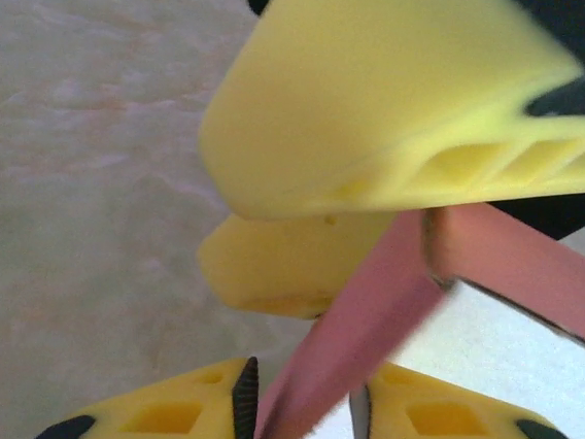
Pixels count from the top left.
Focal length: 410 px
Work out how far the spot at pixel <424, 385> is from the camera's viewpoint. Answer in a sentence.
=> The depth of the spot at pixel <424, 385> is 2.9 inches.
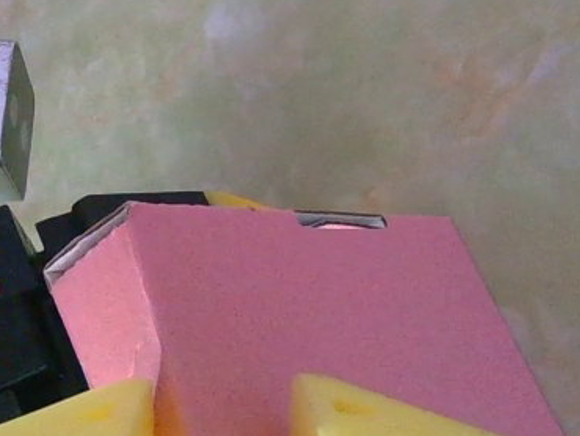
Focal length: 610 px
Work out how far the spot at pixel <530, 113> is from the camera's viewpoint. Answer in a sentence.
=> The depth of the spot at pixel <530, 113> is 7.3 inches.
